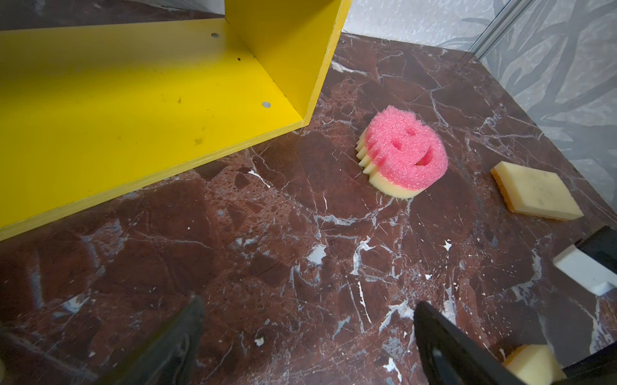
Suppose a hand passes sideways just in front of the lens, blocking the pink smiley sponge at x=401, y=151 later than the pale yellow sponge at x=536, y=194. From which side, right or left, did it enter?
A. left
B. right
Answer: B.
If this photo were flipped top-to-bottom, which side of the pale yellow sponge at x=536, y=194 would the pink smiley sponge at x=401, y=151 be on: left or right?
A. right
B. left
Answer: B.
